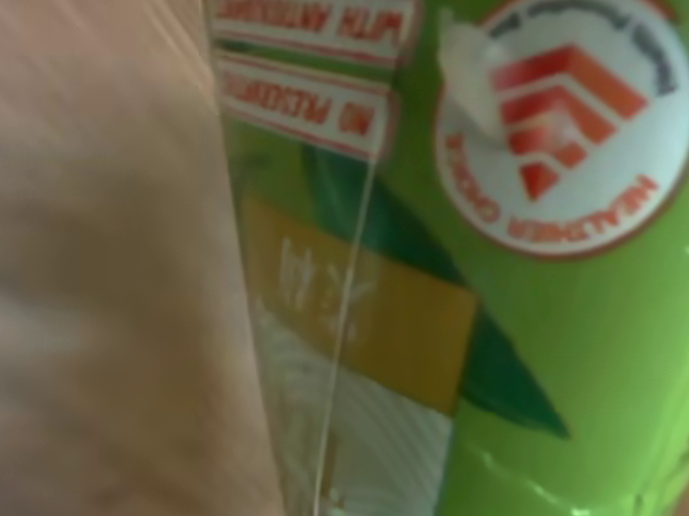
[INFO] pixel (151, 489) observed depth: 19.3 centimetres
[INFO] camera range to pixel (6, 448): 17.9 centimetres
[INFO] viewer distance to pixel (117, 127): 19.8 centimetres
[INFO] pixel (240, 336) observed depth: 20.8 centimetres
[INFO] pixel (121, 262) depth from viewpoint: 19.5 centimetres
